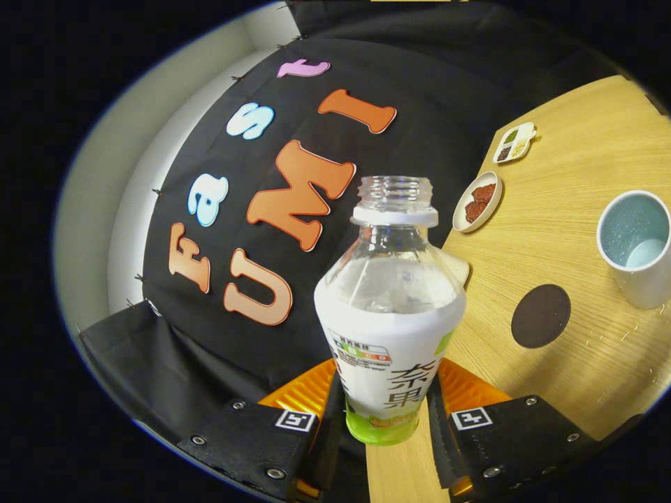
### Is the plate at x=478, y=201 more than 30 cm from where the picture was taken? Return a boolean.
True

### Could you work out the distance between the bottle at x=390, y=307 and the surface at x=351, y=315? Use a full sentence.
The straight-line distance between the bottle at x=390, y=307 and the surface at x=351, y=315 is 1.3 cm.

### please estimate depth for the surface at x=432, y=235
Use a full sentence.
The surface at x=432, y=235 is at a depth of 67.4 cm.

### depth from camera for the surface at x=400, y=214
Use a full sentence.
From the lens, the surface at x=400, y=214 is about 7.4 cm away.

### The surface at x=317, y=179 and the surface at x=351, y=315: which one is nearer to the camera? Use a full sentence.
Out of the surface at x=317, y=179 and the surface at x=351, y=315, closest to the camera is the surface at x=351, y=315.

